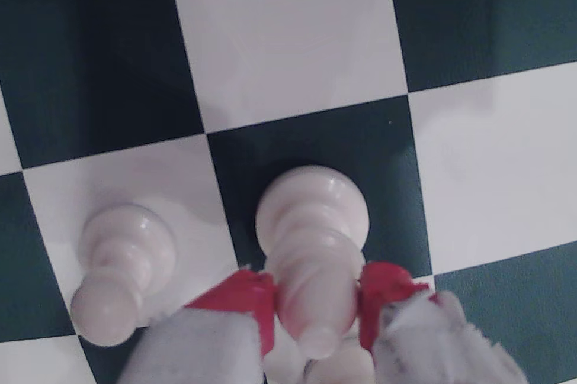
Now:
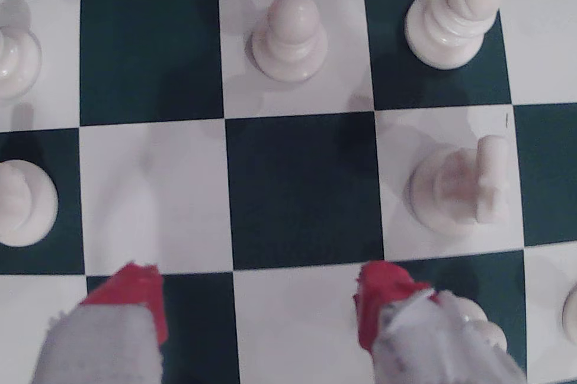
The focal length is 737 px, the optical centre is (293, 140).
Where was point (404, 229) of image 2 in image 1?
out of view
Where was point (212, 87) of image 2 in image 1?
[58, 303]
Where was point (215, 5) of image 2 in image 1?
[33, 207]
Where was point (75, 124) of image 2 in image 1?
out of view
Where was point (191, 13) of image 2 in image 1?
[9, 220]
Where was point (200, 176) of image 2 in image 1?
out of view
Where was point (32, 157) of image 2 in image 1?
out of view
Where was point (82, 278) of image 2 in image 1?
out of view
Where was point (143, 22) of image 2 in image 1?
out of view
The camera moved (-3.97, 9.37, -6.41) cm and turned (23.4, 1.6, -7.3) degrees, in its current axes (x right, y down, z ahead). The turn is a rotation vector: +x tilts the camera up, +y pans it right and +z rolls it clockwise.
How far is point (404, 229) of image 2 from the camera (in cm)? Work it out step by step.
Match in image 1: out of view, so can't triangulate
Depth by eye ≈ 17.9 cm
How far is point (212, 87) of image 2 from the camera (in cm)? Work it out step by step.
Match in image 1: (58, 303)
Lens distortion: too large to triangulate
Depth by eye ≈ 18.1 cm
